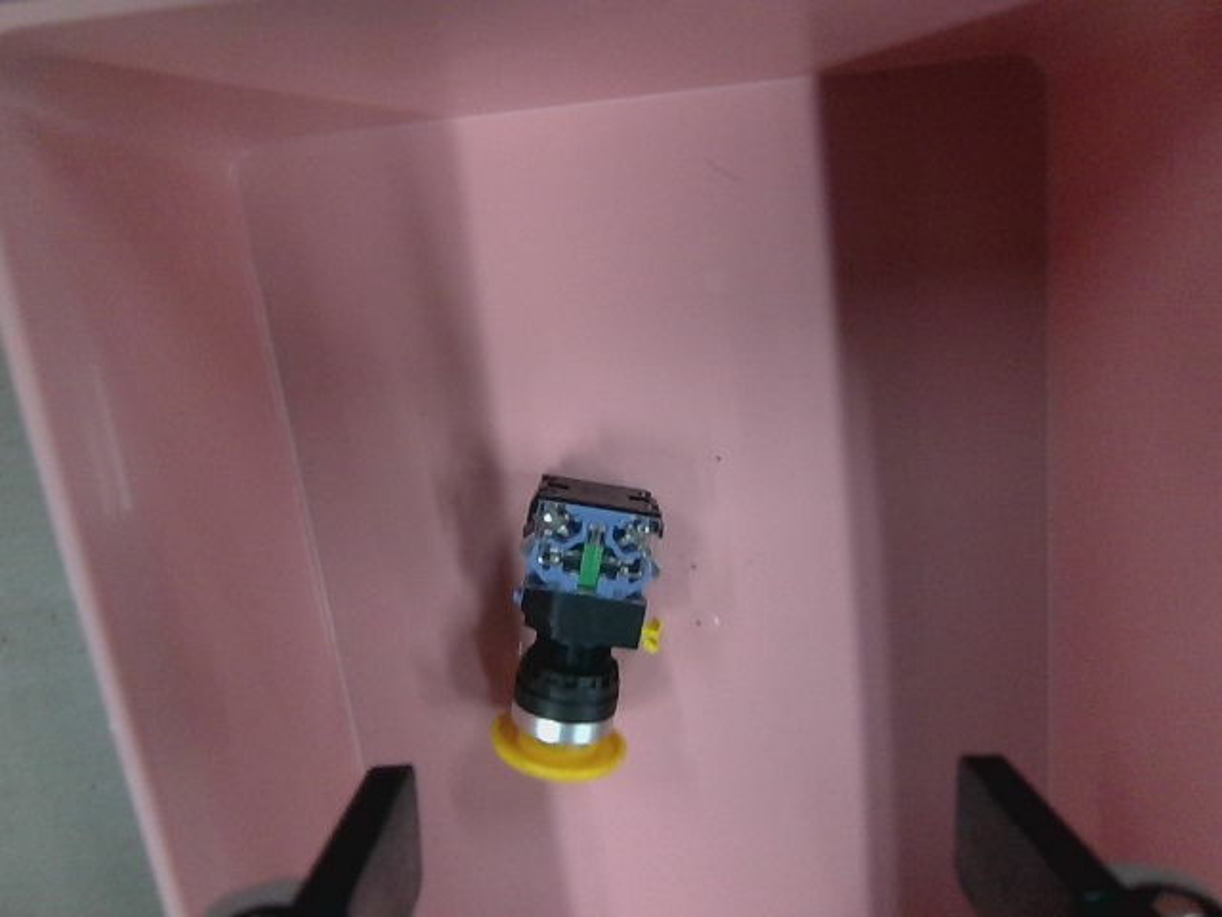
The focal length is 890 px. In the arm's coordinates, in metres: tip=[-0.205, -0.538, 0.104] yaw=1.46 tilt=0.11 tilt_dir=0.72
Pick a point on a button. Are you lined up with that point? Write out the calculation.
Button: pixel (583, 631)
Where the gripper would land: (639, 630)
Gap right in the image ≈ -0.015 m
Gap up in the image ≈ 0.000 m
Image right, in the arm's axes = (cos(yaw), sin(yaw)) = (cos(1.46), sin(1.46)) = (0.111, 0.994)
Image up, in the arm's axes = (-sin(yaw), cos(yaw)) = (-0.994, 0.111)
Move = gap right * image right + gap up * image up = -0.015 * (0.111, 0.994) + 0.000 * (-0.994, 0.111) = (-0.002, -0.015) m
Goal = tip + move = (-0.205, -0.538) + (-0.002, -0.015) = (-0.207, -0.553) m
Distance to move = sqrt((-0.002)^2 + (-0.015)^2) = 0.015 m
Lined up (within 0.02 m)? 0.015 < 0.02, so yes
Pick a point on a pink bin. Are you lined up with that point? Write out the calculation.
Pink bin: pixel (191, 480)
Where the gripper would land: (639, 630)
Gap right in the image ≈ -0.099 m
Gap up in the image ≈ 0.049 m
Image right, in the arm's axes = (cos(yaw), sin(yaw)) = (cos(1.46), sin(1.46)) = (0.111, 0.994)
Image up, in the arm's axes = (-sin(yaw), cos(yaw)) = (-0.994, 0.111)
Move = gap right * image right + gap up * image up = -0.099 * (0.111, 0.994) + 0.049 * (-0.994, 0.111) = (-0.060, -0.093) m
Goal = tip + move = (-0.205, -0.538) + (-0.060, -0.093) = (-0.265, -0.631) m
Distance to move = sqrt((-0.060)^2 + (-0.093)^2) = 0.111 m
Lined up (within 0.02 m)? 0.111 >= 0.02, so no
